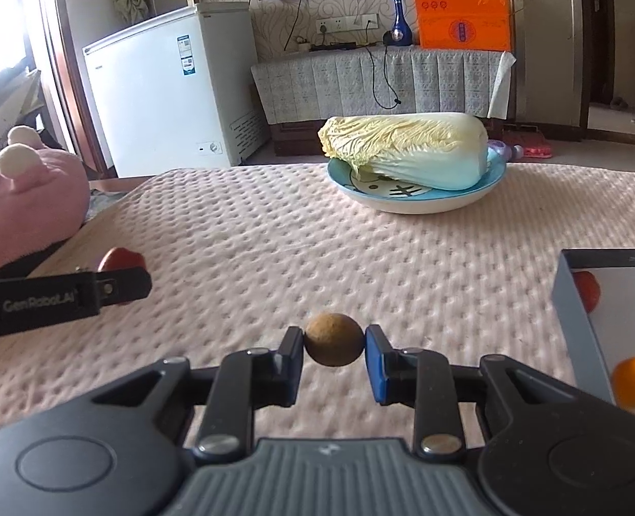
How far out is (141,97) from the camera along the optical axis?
5.534ft

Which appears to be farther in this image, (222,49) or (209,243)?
(222,49)

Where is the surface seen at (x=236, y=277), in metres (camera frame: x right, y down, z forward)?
(-0.072, 0.017, 0.331)

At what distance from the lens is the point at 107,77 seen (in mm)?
1647

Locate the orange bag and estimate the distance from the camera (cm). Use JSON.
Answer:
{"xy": [460, 9], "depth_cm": 123.9}

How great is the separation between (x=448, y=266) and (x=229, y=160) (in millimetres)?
1656

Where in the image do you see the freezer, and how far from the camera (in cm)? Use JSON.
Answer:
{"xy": [172, 82], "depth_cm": 159.6}

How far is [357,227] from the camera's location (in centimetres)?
36.9

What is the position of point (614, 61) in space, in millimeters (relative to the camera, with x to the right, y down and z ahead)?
(2505, -1639, 2135)

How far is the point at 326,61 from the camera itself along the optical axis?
5.139 feet

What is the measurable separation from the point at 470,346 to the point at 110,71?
6.963 feet

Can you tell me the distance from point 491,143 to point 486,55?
1.300ft

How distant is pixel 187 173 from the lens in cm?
58.4

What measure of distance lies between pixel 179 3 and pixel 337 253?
2407mm

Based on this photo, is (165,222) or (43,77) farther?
(43,77)

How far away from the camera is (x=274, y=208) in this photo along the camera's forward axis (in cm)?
42.9

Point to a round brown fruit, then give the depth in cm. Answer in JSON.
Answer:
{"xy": [333, 345], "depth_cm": 13.6}

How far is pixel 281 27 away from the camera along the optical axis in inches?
74.21

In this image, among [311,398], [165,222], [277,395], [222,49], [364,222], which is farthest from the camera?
[222,49]

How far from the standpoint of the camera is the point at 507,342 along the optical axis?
22.2 centimetres
